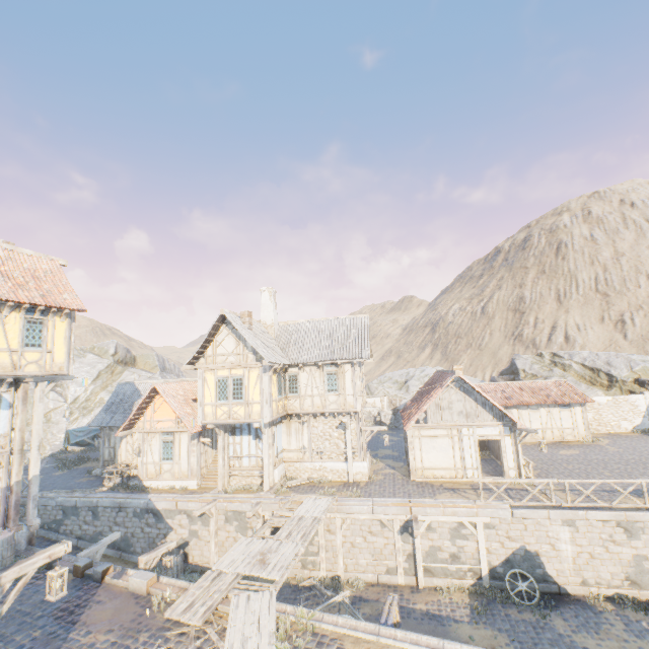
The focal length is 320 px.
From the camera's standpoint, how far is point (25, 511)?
1361 cm

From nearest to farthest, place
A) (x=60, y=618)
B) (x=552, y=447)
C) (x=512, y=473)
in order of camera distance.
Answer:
1. (x=60, y=618)
2. (x=512, y=473)
3. (x=552, y=447)

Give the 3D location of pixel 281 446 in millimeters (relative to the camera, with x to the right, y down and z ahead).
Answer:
(-2683, 7608, 20203)

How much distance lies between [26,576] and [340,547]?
12.4 m

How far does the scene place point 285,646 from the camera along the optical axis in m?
7.61

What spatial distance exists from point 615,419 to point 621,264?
48.3 metres

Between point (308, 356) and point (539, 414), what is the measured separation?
64.3 feet

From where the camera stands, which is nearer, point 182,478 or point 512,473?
point 512,473

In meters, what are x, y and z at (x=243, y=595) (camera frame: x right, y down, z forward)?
(-2.30, 7.73, 9.25)

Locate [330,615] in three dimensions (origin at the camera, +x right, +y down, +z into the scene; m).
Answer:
(0.15, 7.67, 8.57)

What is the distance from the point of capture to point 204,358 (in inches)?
714

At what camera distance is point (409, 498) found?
1603 centimetres

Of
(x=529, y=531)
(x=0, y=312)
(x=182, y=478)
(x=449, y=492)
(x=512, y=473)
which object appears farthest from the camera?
(x=182, y=478)

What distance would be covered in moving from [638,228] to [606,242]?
6.10 meters

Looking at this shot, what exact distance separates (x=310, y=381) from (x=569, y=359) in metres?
30.8

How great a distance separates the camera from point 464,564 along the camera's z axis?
47.2ft

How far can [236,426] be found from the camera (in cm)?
1952

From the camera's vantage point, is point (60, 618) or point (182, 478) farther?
point (182, 478)

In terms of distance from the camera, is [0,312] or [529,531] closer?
[0,312]

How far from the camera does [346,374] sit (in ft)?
64.3

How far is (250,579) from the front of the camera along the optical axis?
50.2 feet

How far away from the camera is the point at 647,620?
12.0m

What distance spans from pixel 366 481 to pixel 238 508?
283 inches
